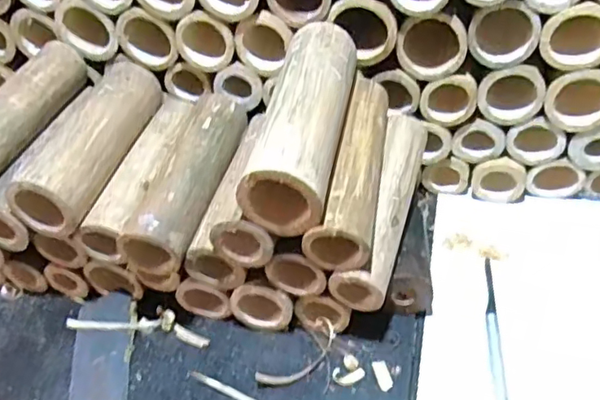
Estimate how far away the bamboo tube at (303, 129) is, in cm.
42.4
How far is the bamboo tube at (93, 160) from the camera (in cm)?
49.2
